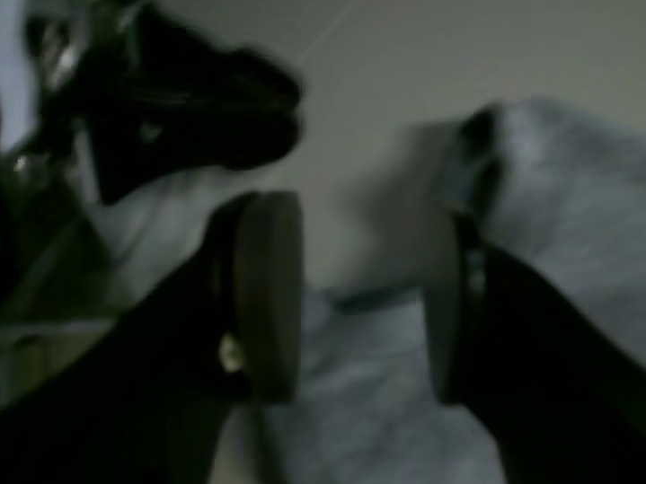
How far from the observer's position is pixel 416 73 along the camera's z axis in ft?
0.984

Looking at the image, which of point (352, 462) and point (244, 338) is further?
point (352, 462)

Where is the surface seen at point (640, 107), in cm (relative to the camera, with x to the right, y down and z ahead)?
(14.8, -6.3, 22.2)

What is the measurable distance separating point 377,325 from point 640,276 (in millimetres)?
114

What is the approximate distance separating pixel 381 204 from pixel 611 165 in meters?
0.114

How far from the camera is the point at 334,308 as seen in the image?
24.3cm

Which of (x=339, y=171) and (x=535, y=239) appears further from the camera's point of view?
(x=339, y=171)

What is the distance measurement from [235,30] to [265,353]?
0.402m

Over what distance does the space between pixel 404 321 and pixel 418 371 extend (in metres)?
0.024

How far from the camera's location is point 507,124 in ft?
0.761

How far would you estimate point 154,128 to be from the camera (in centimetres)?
22.7

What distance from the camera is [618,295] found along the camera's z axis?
195 mm

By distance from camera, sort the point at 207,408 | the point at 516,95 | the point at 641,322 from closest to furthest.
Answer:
the point at 207,408 → the point at 641,322 → the point at 516,95

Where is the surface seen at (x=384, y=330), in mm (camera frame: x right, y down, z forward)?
(29, 41, 228)

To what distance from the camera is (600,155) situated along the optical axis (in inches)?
8.34

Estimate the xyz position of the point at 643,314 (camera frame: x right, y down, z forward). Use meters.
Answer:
(0.129, 0.029, 0.187)

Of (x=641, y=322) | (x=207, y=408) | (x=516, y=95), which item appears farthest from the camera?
(x=516, y=95)

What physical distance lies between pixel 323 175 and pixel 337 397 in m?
0.137

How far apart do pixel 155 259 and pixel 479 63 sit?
0.772ft

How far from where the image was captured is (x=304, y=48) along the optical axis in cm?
36.9

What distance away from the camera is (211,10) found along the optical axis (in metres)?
0.467

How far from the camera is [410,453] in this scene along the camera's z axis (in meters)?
0.205

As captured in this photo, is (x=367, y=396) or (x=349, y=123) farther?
(x=349, y=123)
